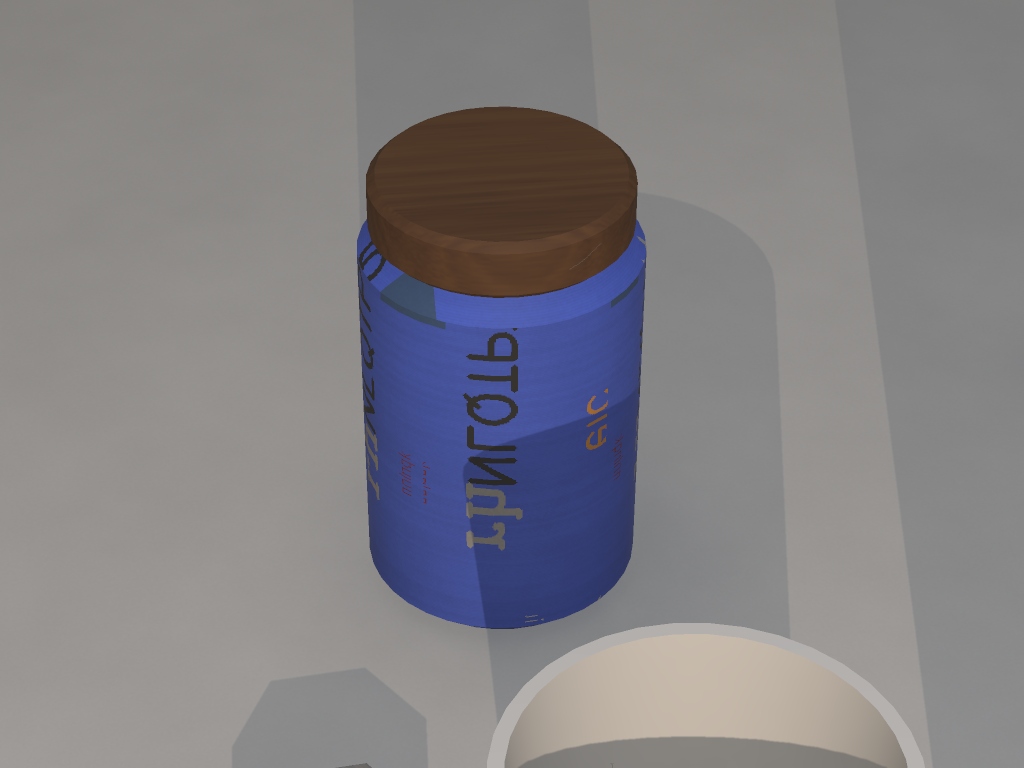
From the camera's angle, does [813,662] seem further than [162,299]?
No

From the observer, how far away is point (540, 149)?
539 mm

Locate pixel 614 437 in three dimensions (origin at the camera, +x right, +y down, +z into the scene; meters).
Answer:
(0.024, 0.013, 0.553)

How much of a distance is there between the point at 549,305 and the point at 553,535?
66mm

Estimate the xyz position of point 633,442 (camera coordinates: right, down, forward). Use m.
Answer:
(0.030, 0.014, 0.567)

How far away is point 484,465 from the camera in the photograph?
0.541m

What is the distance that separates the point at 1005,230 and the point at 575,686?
350 mm

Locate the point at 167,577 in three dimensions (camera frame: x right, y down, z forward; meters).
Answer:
(-0.088, 0.050, 0.595)

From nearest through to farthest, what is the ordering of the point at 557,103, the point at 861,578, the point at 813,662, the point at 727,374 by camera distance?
1. the point at 813,662
2. the point at 861,578
3. the point at 727,374
4. the point at 557,103

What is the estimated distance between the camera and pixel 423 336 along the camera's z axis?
52.4cm

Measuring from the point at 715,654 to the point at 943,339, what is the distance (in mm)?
273

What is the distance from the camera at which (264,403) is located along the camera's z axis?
0.653 meters

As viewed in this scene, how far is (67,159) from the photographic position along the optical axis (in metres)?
0.757

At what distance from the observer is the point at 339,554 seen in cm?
60.2

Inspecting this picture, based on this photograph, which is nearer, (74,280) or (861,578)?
(861,578)

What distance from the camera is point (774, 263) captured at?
71.1 centimetres

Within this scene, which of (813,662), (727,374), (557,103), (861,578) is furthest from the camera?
(557,103)

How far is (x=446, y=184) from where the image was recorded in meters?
0.527

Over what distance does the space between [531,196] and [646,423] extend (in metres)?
0.139

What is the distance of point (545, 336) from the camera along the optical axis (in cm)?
52.0

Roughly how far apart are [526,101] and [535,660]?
272mm

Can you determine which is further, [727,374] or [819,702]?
[727,374]

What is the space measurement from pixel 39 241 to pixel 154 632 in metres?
0.185
